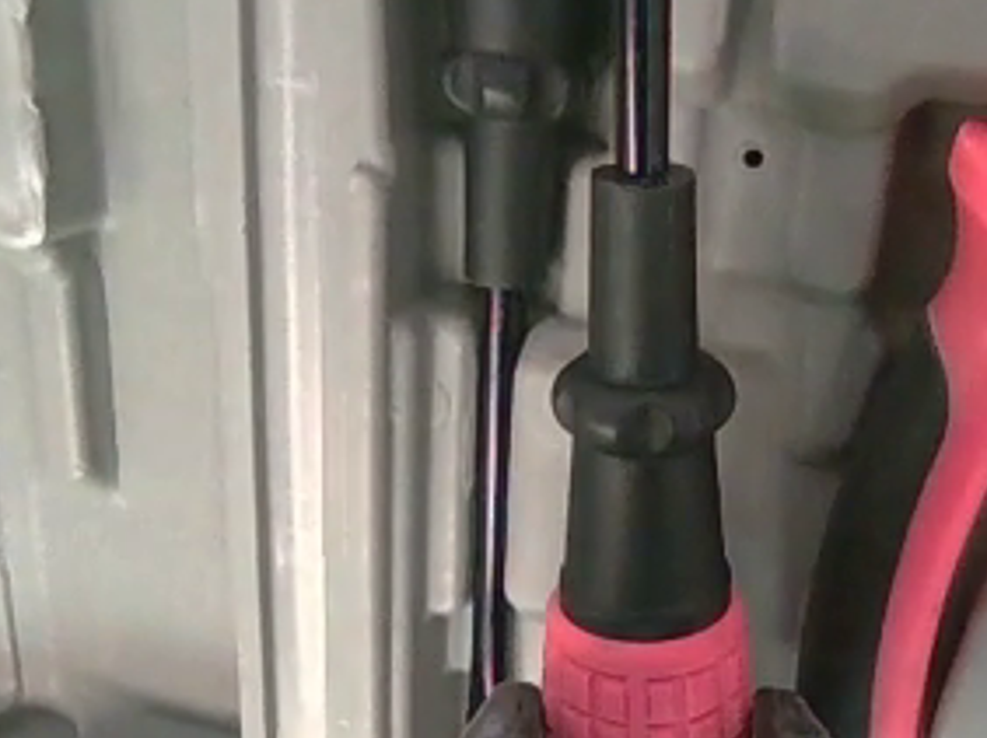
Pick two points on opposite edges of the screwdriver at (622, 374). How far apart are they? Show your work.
Real span: about 1.5 cm
Opposite edges: (561, 374), (726, 374)
Span in pixels = 726 - 561 = 165 px
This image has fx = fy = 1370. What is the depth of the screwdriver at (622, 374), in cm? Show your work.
Distance from the camera = focal length * real span / span in pixels = 1370 * 1.5 / 165 = 12.5 cm
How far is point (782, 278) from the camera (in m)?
0.137
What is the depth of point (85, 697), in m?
0.202
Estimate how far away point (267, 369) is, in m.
0.152
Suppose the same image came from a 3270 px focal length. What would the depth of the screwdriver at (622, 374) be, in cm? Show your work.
Distance from the camera = focal length * real span / span in pixels = 3270 * 1.5 / 165 = 29.7 cm
